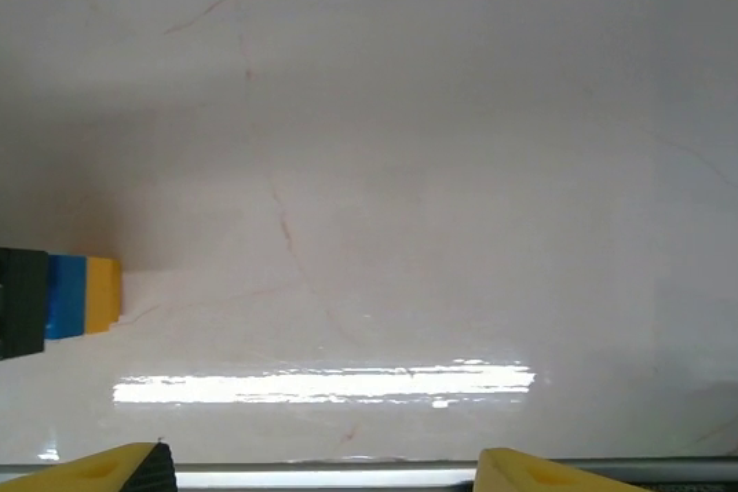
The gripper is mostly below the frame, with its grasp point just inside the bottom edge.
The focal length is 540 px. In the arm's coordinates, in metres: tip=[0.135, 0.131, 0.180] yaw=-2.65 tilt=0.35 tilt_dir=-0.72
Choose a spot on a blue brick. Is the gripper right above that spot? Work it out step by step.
Blue brick: at (65, 321)
Spot straight below the gripper: (366, 298)
Offset right in the picture ≈ -0.123 m
Offset up in the picture ≈ -0.003 m
Picture right, in the arm's axes = (cos(yaw), sin(yaw)) = (cos(-2.65), sin(-2.65)) = (-0.882, -0.472)
Picture up, in the arm's axes = (-sin(yaw), cos(yaw)) = (0.472, -0.882)
Move = offset right · picture right + offset up · picture up = -0.123 · (-0.882, -0.472) + (-0.003) · (0.472, -0.882) = (0.107, 0.061) m
Target = tip + move = (0.135, 0.131) + (0.107, 0.061) = (0.242, 0.192) m
Length of the move = √(0.107² + 0.061²) = 0.123 m
Lined up (within 0.02 m)? 0.123 ≥ 0.02, so no
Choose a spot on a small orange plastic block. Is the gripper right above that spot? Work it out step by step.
Small orange plastic block: at (102, 273)
Spot straight below the gripper: (366, 298)
Offset right in the picture ≈ -0.124 m
Offset up in the picture ≈ 0.013 m
Picture right, in the arm's axes = (cos(yaw), sin(yaw)) = (cos(-2.65), sin(-2.65)) = (-0.882, -0.472)
Picture up, in the arm's axes = (-sin(yaw), cos(yaw)) = (0.472, -0.882)
Move = offset right · picture right + offset up · picture up = -0.124 · (-0.882, -0.472) + 0.013 · (0.472, -0.882) = (0.116, 0.047) m
Target = tip + move = (0.135, 0.131) + (0.116, 0.047) = (0.251, 0.178) m
Length of the move = √(0.116² + 0.047²) = 0.125 m
Lined up (within 0.02 m)? 0.125 ≥ 0.02, so no
